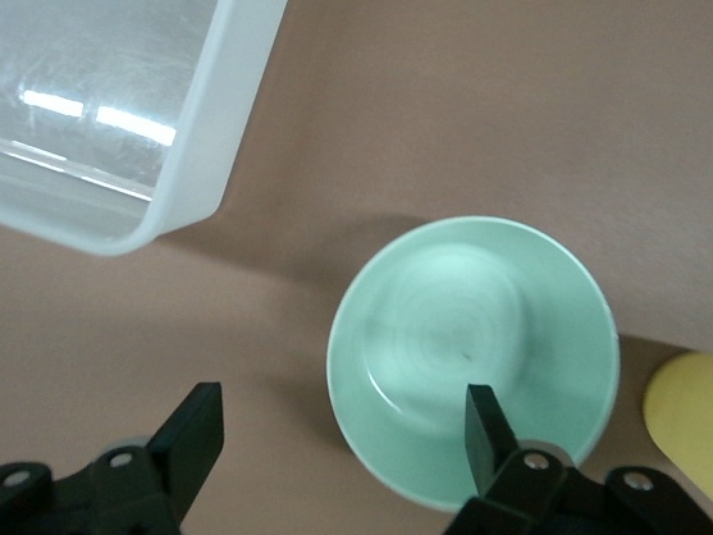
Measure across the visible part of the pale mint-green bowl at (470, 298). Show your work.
Physical size ~ 12.1 cm
Edge pixels: (332, 409), (606, 303)
Apparent size = sqrt((606 - 332)**2 + (409 - 303)**2) = 294 px
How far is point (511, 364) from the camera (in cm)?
24.7
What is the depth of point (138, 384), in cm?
23.5
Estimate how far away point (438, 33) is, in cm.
24.0
